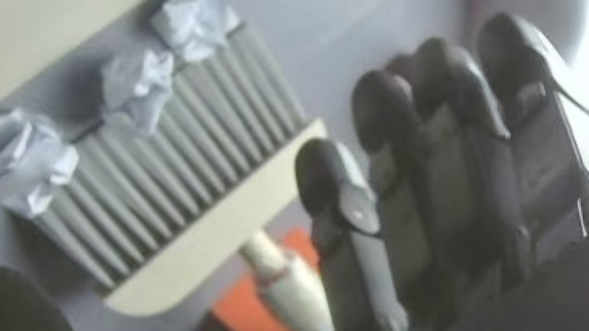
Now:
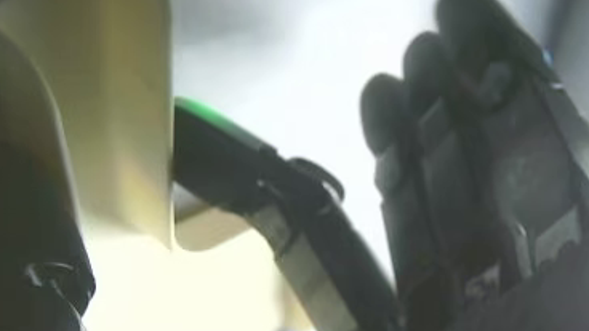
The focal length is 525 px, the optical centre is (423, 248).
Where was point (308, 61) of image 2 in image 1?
out of view
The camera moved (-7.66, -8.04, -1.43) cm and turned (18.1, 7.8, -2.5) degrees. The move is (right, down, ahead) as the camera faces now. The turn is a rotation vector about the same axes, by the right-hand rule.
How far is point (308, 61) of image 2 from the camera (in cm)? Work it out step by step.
In image 1: out of view, so can't triangulate
Estimated depth ≈ 18.4 cm
